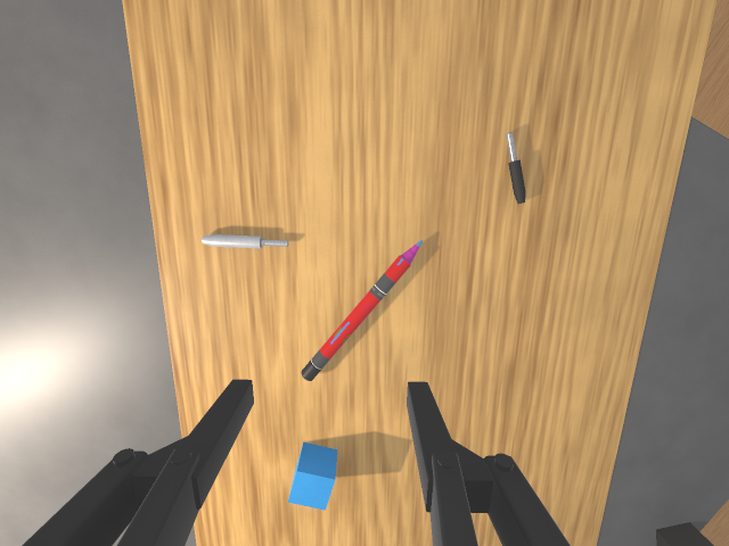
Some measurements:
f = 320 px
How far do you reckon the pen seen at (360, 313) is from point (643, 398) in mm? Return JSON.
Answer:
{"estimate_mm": 235}
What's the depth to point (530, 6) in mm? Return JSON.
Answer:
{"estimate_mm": 192}
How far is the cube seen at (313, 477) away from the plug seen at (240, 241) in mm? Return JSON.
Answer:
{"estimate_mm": 173}
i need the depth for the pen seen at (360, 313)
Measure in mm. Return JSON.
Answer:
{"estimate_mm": 222}
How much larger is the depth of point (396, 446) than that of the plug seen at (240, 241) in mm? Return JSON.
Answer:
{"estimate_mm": 48}
